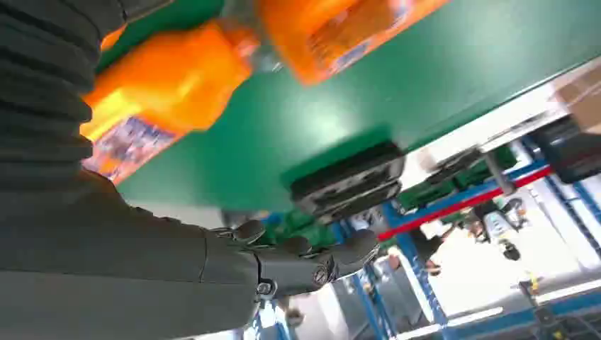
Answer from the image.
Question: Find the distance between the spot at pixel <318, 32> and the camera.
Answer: 20.8 centimeters

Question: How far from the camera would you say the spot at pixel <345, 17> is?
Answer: 20.3 centimeters

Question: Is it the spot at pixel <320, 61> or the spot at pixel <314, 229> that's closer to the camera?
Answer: the spot at pixel <320, 61>

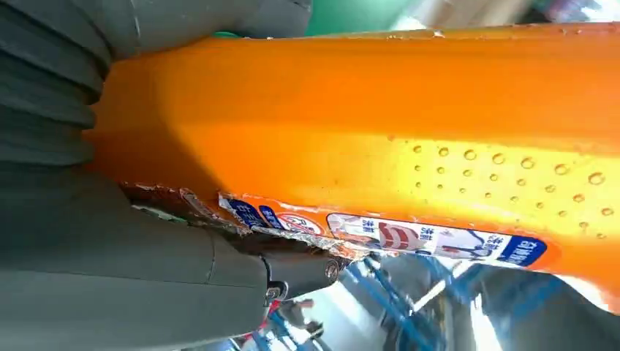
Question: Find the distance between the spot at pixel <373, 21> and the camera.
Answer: 58.9 centimeters

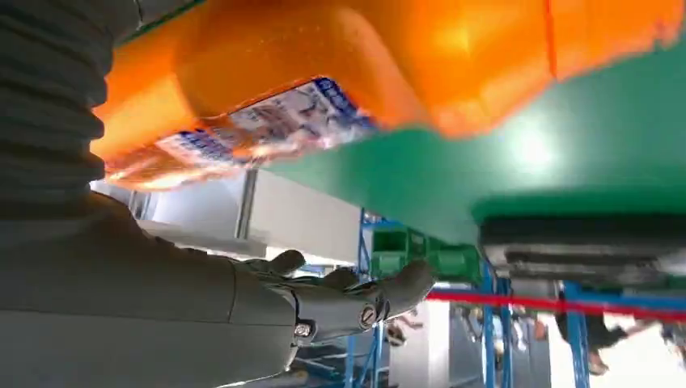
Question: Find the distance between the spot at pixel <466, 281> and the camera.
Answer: 223.2 centimeters

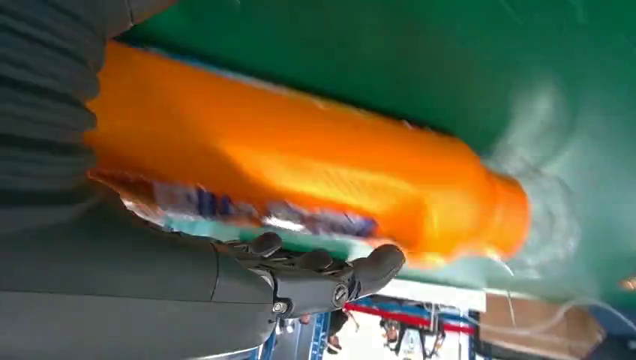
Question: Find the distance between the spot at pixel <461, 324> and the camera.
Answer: 196.3 centimeters

